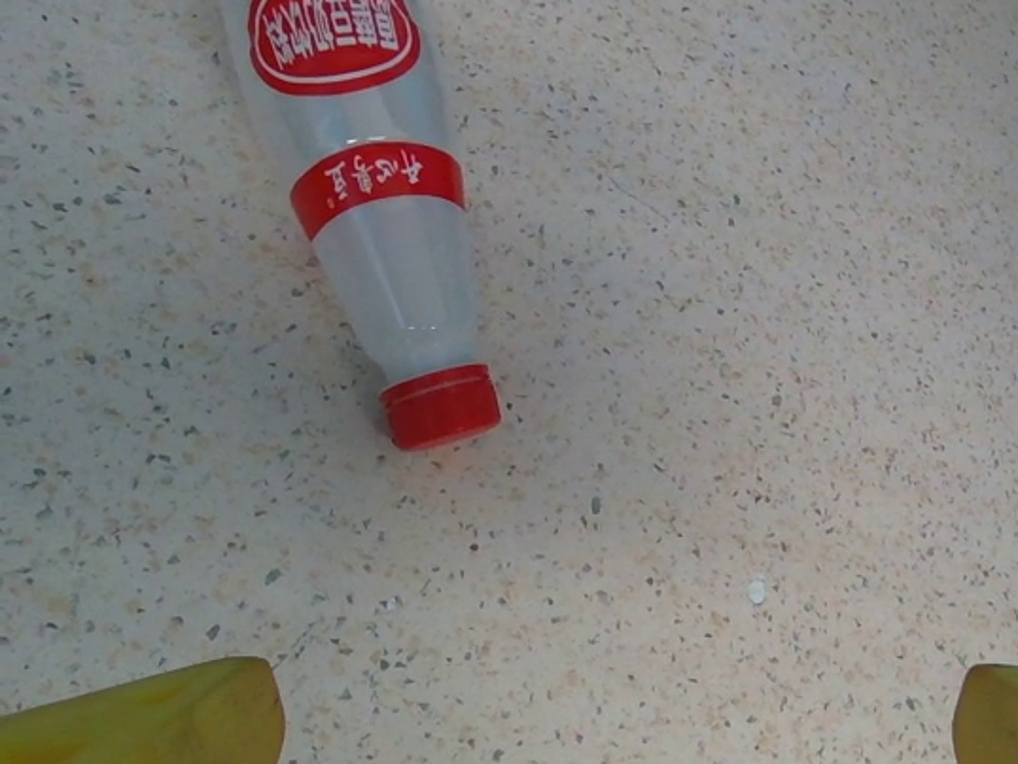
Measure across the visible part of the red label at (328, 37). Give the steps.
True size ~ 4.1 cm
Edge pixels: (250, 37), (419, 37)
Size in the image = 419 - 250 = 169 px
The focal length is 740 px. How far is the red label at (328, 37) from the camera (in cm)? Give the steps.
Distance from the camera = focal length * true size / size in the image = 740 * 4.1 / 169 = 18.0 cm
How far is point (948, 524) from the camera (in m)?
0.29
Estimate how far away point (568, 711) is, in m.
0.21
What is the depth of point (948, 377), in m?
0.31
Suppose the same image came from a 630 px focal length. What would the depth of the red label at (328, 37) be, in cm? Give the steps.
Distance from the camera = focal length * true size / size in the image = 630 * 4.1 / 169 = 15.3 cm
